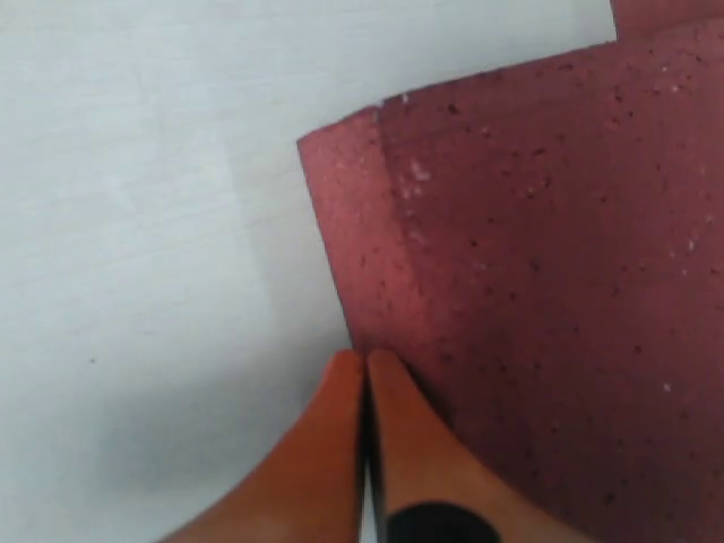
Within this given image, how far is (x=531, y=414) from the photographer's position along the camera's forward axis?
10.1cm

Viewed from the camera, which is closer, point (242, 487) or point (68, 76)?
point (242, 487)

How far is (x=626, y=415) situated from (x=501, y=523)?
0.061 meters

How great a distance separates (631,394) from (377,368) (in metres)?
0.050

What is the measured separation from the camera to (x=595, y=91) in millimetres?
104

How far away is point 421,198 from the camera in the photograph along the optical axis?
3.70 inches

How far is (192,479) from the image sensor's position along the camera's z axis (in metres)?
0.131

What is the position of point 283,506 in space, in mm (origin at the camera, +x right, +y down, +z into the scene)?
(-9, 30, 65)

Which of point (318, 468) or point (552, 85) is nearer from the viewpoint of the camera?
point (318, 468)

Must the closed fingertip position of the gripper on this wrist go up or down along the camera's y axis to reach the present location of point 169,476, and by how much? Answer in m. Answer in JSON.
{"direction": "down", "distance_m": 0.021}

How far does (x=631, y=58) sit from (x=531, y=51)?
5.8 cm

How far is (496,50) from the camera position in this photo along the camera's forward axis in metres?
0.157

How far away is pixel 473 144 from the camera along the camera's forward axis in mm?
96

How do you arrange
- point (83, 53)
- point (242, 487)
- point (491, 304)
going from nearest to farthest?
point (242, 487) → point (491, 304) → point (83, 53)

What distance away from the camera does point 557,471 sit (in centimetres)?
10.3

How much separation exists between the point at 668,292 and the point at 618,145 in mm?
31

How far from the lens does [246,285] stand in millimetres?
134

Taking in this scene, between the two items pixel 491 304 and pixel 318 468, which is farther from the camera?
pixel 491 304

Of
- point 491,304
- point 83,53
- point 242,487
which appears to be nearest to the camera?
point 242,487

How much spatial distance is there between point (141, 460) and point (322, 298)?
0.180ft

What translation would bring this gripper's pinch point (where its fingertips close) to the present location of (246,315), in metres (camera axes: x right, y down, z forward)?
(-0.029, -0.015, 0.015)

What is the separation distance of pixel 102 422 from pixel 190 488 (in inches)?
1.01

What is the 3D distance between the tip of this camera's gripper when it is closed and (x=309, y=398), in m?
0.027

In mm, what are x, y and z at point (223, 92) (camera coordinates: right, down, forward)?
(-32, -36, 130)

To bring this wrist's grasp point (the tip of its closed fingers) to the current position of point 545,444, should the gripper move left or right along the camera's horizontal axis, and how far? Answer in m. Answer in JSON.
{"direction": "right", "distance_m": 0.032}

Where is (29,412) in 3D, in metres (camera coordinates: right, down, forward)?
(-0.069, 0.035, 0.117)

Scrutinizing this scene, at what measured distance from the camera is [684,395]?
11.4 cm
